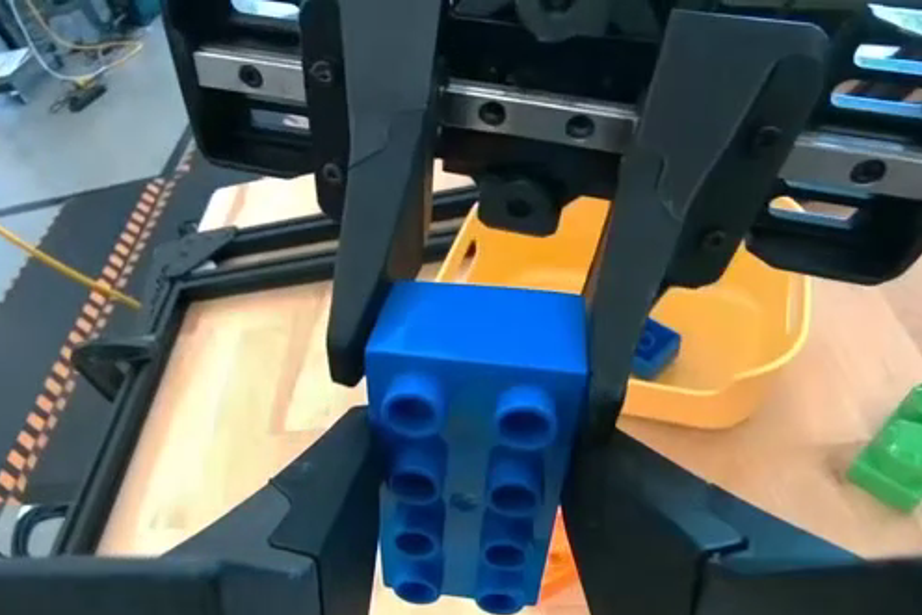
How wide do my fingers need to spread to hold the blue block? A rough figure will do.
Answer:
3 cm
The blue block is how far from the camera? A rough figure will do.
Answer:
10 cm
